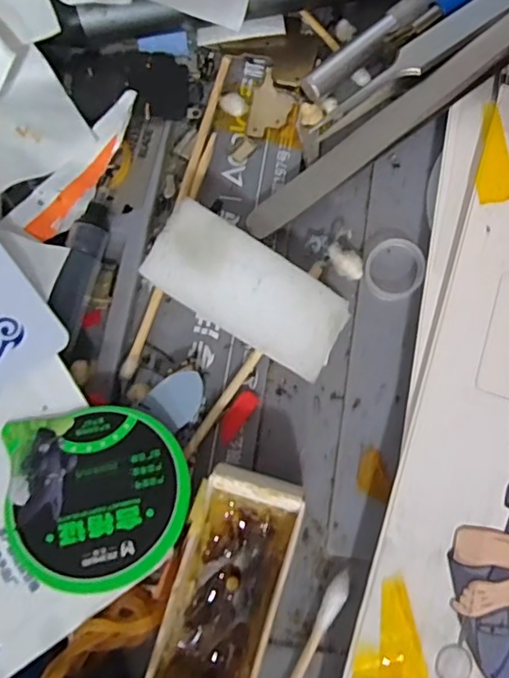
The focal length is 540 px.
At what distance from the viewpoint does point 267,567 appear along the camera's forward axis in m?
0.123

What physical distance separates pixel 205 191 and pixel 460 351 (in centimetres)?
7.9

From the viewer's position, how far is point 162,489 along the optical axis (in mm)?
127

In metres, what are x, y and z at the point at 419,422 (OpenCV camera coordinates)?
(0.039, 0.019, 0.123)

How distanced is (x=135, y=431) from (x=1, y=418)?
2.9 cm

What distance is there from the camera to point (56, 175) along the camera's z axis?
146 mm

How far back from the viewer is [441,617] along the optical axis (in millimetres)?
117

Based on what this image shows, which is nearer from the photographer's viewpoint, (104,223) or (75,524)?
(75,524)

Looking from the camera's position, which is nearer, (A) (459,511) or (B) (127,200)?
(A) (459,511)

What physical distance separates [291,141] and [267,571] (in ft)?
0.354

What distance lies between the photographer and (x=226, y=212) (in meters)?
0.147

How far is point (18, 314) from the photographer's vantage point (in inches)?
5.19

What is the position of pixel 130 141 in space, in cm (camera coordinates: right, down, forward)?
(-3.2, -5.4, 14.8)

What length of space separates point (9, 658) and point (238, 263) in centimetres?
9.3

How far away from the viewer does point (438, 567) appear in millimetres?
119

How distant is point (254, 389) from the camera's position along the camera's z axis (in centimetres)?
13.9

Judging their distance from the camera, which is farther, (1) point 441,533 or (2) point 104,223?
(2) point 104,223

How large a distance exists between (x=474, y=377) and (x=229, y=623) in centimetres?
7.6

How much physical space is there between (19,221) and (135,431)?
0.061 meters

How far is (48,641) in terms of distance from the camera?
126 mm

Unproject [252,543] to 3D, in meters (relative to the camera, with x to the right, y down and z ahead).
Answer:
(0.001, 0.044, 0.126)
